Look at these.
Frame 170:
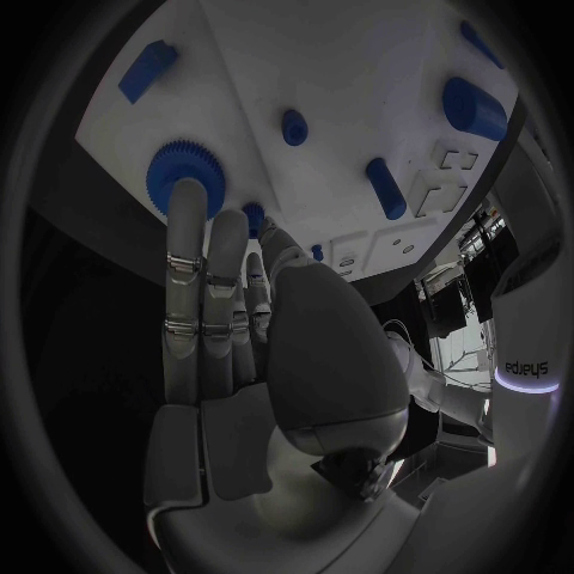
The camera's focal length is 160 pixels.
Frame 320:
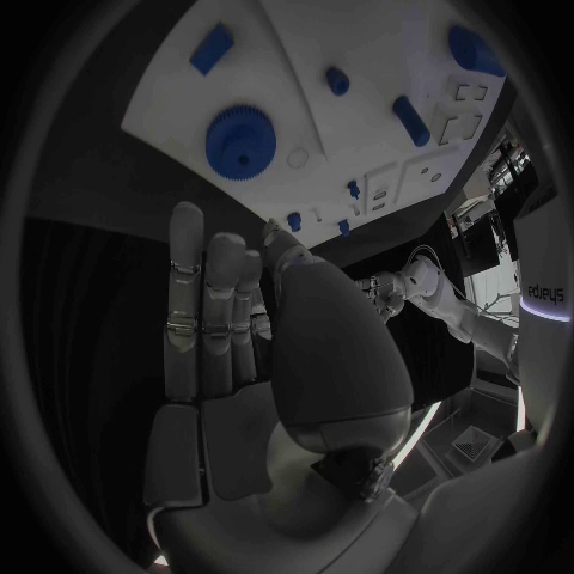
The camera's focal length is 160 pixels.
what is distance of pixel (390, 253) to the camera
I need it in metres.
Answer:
1.200
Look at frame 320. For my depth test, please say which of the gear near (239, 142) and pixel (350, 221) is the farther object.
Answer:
pixel (350, 221)
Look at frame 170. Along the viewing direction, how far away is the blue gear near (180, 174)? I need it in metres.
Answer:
0.083
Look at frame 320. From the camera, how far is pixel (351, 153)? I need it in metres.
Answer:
0.155
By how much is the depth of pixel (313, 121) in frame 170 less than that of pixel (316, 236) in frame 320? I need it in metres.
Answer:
0.283
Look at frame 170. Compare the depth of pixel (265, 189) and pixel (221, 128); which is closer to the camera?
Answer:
pixel (221, 128)
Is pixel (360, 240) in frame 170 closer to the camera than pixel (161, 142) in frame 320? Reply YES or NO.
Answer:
NO.
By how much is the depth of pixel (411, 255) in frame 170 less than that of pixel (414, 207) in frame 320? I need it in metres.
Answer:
0.040
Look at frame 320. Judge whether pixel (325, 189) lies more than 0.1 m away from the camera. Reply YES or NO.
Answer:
YES.
